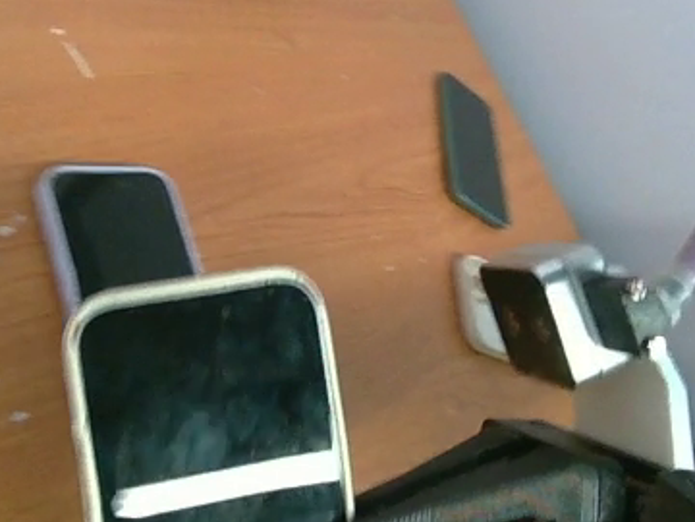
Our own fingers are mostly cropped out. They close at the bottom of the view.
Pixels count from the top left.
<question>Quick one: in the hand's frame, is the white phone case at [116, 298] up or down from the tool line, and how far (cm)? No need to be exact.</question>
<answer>3 down</answer>
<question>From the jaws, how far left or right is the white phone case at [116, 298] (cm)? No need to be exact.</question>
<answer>5 to the left</answer>
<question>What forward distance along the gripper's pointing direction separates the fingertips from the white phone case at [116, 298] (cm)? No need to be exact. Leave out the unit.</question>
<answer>11</answer>
